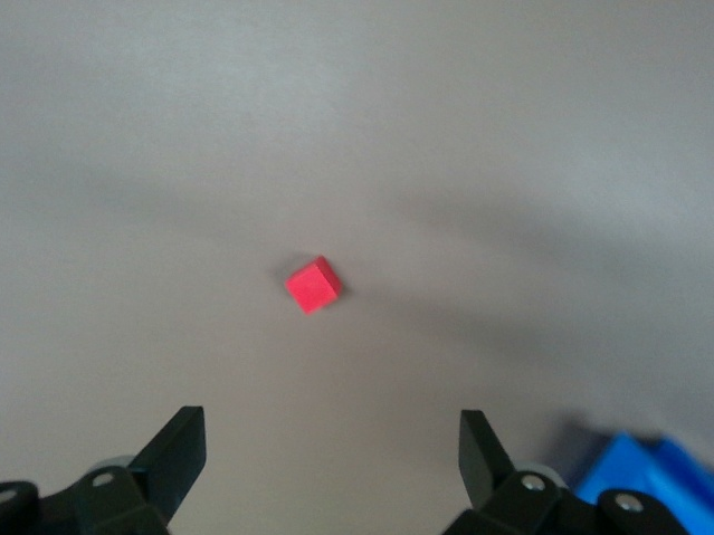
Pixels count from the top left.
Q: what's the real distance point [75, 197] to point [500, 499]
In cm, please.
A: 44.7 centimetres
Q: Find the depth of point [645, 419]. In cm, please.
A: 41.8 centimetres
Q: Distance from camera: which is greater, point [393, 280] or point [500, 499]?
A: Point [393, 280]
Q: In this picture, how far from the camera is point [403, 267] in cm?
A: 39.8 centimetres
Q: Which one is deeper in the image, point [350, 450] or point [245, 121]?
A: Point [350, 450]
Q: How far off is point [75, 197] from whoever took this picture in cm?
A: 40.7 centimetres
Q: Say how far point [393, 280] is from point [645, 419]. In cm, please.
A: 28.5 centimetres
